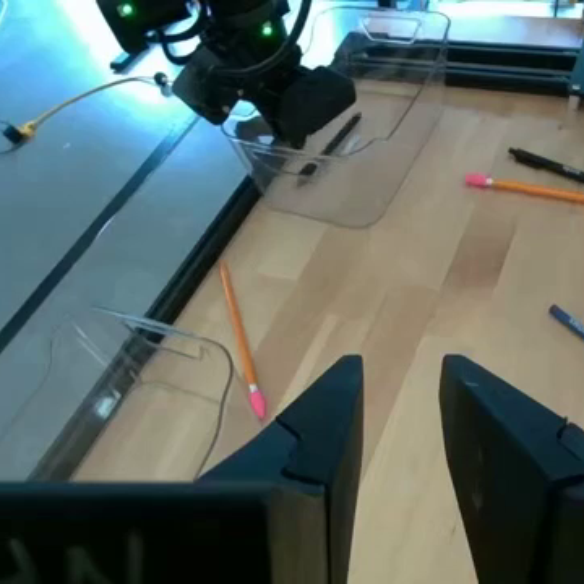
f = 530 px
[request] If the orange pencil at (257, 398) and the dark pen at (573, 325) traded places, would the orange pencil at (257, 398) then be on the left or right of the dark pen at (573, 325) in the photo?
[A] right [B] left
[reply] A
[request] If the dark pen at (573, 325) switched sides relative to the gripper, would it end up on the camera's left?
[A] no [B] yes
[reply] B
